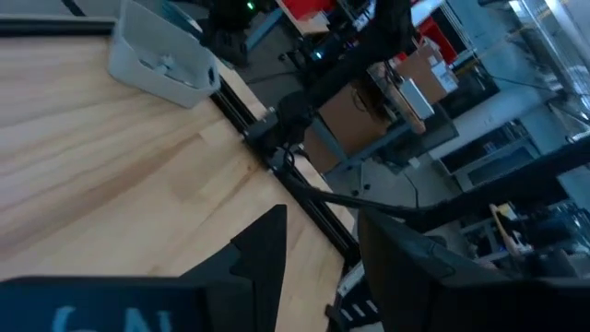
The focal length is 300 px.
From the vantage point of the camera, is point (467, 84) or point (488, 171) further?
point (488, 171)

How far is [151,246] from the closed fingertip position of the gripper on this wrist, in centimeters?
39.9

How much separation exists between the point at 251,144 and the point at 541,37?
5.15m

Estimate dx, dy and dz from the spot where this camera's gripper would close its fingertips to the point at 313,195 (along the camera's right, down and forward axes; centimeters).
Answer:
(3.2, 4.7, 63.6)

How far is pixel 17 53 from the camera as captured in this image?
1.410 ft

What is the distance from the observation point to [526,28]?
4.22m

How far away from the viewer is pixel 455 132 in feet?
9.45

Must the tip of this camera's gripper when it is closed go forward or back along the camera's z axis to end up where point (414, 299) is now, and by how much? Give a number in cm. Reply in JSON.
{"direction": "back", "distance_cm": 4.4}

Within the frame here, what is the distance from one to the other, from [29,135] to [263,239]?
1.519ft

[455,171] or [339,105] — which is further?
[455,171]

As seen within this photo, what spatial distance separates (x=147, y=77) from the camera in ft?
1.78

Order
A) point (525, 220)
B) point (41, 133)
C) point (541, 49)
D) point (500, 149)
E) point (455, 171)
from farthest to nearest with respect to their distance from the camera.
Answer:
1. point (455, 171)
2. point (500, 149)
3. point (525, 220)
4. point (541, 49)
5. point (41, 133)

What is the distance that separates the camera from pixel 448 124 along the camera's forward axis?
2.81m

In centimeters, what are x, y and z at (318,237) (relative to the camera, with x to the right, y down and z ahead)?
(5.4, 17.4, 75.4)

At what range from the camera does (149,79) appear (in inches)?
21.61

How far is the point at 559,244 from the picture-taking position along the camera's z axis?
4.33 metres

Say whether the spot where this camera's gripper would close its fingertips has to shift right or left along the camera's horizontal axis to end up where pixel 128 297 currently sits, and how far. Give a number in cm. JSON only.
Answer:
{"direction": "left", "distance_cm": 2.9}

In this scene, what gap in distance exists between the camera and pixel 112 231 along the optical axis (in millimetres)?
400

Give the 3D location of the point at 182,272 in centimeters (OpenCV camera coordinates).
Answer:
(-17.0, 15.5, 44.3)

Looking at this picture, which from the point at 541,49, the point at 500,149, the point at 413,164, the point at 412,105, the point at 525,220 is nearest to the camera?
the point at 412,105

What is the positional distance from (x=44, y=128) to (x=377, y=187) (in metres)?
3.57

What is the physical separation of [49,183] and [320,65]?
3585 millimetres

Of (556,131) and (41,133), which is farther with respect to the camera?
(556,131)

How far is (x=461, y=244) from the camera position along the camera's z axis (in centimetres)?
501.4

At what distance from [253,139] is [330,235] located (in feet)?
1.04

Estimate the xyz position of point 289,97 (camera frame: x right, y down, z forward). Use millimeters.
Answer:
(-16, -163, 682)

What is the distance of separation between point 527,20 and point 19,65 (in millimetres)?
5550
